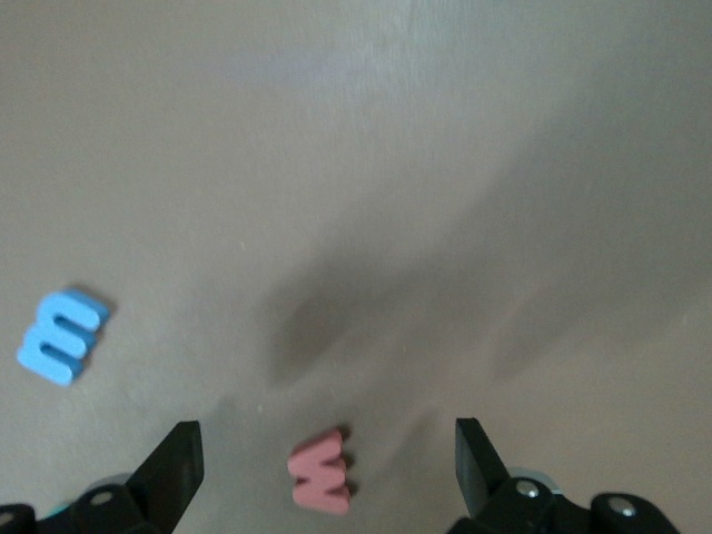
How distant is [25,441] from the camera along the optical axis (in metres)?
0.190

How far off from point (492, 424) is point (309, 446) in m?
0.080

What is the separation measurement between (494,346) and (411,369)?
3.7 cm

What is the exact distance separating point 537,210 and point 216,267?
133mm

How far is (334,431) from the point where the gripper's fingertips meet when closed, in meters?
0.027

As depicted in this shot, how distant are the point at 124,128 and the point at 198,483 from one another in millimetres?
136

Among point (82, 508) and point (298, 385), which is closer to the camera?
point (82, 508)

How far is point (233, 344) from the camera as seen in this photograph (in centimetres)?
18.3

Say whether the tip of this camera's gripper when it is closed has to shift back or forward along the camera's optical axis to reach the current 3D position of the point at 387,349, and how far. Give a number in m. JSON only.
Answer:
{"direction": "forward", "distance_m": 0.019}

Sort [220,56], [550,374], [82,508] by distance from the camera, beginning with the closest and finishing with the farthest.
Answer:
[82,508], [220,56], [550,374]

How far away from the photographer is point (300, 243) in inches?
6.92

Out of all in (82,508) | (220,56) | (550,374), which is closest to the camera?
(82,508)

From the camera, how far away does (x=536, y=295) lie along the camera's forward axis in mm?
179

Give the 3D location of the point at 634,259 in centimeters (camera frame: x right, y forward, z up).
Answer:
(11.4, 17.7, 0.4)

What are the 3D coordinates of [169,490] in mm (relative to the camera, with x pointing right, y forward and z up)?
(-54, 123, -64)

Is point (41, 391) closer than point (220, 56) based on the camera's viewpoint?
No

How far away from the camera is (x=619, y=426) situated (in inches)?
7.42

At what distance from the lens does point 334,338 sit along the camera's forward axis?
0.182 m

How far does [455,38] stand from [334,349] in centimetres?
13.3

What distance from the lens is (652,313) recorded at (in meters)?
0.180

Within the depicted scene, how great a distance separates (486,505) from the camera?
0.323ft

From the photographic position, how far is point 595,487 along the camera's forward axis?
193mm

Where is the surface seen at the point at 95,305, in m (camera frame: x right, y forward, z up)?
(-0.109, 0.177, -0.015)

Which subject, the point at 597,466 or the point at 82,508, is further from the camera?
the point at 597,466

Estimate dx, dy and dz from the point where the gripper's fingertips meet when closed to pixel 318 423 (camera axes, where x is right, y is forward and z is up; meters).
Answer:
(-0.007, 0.024, -0.008)

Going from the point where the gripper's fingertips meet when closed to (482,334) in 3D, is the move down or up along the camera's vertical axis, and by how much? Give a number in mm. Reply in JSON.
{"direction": "up", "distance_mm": 32}

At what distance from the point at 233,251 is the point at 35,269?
84 millimetres
